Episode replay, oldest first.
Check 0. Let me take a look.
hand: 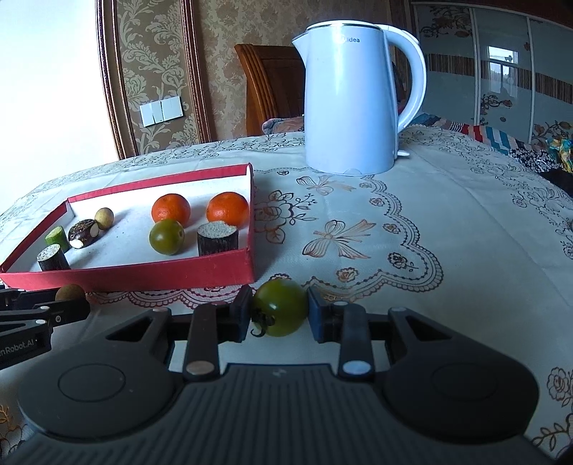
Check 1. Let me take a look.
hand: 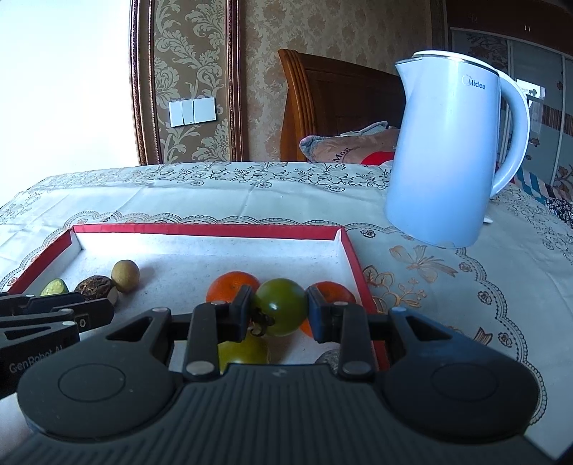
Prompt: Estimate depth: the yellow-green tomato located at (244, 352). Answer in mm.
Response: 127 mm

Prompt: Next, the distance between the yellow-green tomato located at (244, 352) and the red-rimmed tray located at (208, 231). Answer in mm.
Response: 150 mm

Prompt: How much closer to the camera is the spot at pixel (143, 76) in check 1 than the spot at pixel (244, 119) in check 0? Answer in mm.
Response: 575 mm

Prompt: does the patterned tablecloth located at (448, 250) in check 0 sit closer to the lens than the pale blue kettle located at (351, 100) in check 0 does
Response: Yes

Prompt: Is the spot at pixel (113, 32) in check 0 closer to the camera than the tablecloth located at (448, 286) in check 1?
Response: No

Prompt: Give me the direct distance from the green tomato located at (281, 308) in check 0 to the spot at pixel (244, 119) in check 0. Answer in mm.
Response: 1280 mm

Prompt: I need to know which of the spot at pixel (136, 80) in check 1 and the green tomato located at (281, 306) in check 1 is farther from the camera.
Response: The spot at pixel (136, 80) in check 1

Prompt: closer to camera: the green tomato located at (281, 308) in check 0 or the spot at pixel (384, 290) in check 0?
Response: The green tomato located at (281, 308) in check 0

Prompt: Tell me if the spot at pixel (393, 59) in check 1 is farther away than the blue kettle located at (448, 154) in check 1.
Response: Yes

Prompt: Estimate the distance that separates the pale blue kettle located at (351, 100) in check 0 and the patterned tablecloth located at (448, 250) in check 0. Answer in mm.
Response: 239 mm

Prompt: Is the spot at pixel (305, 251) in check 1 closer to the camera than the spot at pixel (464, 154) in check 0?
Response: Yes

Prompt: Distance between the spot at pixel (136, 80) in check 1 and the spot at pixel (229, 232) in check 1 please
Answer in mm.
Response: 747 mm

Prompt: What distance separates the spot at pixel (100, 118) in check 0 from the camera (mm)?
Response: 772 mm

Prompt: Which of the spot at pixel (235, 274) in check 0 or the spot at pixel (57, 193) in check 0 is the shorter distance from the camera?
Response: The spot at pixel (235, 274) in check 0

